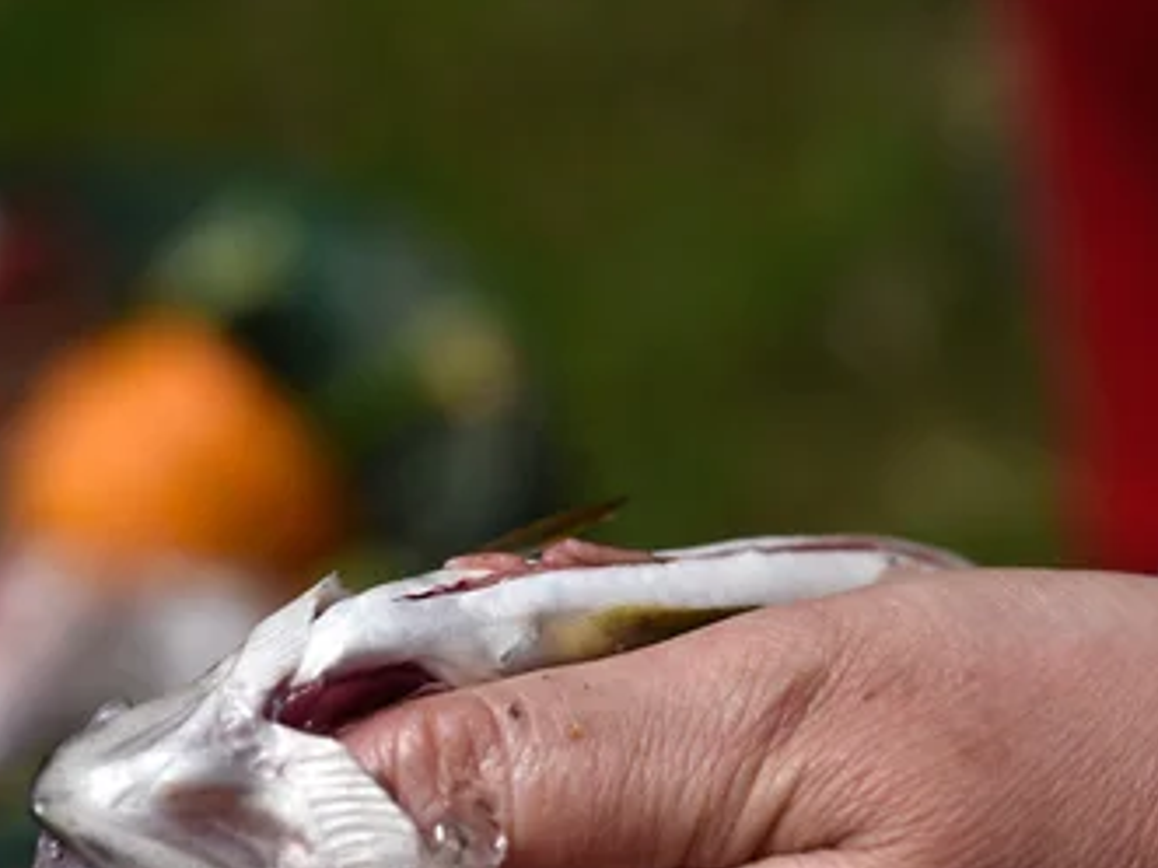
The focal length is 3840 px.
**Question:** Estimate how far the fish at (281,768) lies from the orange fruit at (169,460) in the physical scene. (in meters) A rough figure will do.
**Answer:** The distance is about 0.49 m.

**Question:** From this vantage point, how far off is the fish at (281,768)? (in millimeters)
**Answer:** Depth: 403 mm.

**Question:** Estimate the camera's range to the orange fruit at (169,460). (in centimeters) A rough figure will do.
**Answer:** About 88 cm from the camera.

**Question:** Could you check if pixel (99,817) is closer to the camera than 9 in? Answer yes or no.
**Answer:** no

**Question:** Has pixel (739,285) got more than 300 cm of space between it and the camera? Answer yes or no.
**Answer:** no

